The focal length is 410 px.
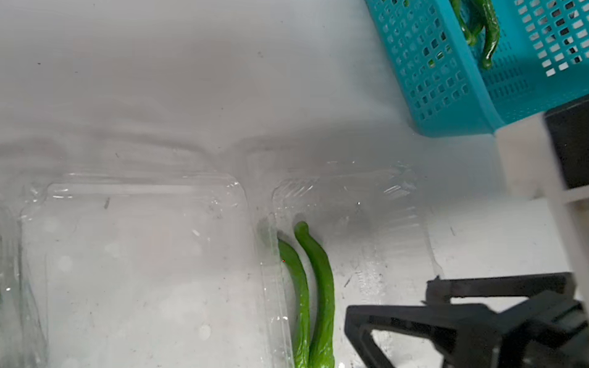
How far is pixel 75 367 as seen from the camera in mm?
253

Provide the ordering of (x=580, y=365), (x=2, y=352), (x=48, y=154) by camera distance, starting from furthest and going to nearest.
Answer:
(x=48, y=154) → (x=2, y=352) → (x=580, y=365)

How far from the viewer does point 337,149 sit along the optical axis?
1.172ft

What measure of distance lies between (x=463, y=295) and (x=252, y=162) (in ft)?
0.562

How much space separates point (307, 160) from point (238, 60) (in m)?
0.096

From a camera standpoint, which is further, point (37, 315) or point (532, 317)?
point (37, 315)

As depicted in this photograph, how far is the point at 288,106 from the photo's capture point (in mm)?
348

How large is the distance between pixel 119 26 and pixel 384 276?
278mm

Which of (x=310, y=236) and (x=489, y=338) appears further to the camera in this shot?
(x=310, y=236)

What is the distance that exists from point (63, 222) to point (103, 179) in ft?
0.114

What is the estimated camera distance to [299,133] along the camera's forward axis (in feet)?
1.137

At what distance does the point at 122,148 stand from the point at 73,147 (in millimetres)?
31

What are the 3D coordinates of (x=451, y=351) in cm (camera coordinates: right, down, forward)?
(5.7, 5.7, 15.6)

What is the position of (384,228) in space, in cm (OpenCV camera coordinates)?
(7.7, 3.5, 36.0)

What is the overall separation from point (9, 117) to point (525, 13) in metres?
0.511

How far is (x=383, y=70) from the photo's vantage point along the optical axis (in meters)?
0.397

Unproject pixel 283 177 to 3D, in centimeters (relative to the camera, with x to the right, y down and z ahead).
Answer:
(-0.9, -0.6, 33.3)

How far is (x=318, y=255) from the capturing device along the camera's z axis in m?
0.314

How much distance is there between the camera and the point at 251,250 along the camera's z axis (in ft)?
1.019

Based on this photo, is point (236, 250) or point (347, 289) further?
point (347, 289)

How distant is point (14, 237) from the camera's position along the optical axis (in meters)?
0.253

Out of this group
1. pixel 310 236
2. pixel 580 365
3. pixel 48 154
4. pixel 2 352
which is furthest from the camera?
pixel 310 236

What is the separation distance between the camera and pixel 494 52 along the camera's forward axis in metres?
0.447
